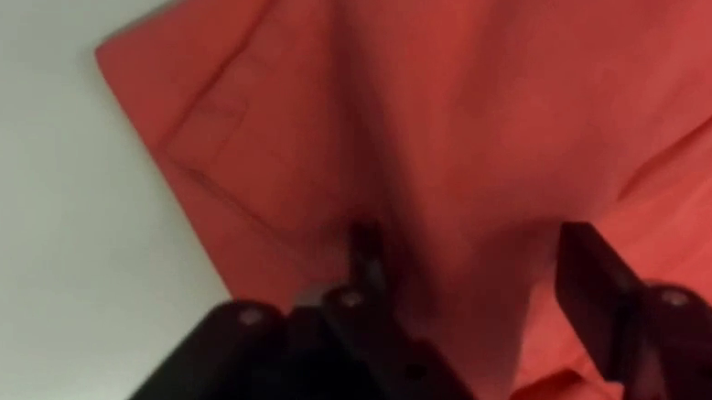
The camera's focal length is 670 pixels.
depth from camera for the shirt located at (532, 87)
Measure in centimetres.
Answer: 16.1
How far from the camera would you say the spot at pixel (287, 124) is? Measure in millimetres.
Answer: 169
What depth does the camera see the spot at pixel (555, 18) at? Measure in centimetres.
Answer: 16.1
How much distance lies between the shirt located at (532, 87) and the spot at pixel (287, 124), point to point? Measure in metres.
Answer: 0.061
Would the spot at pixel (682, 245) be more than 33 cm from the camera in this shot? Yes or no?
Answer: No.
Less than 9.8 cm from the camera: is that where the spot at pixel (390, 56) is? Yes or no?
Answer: No.
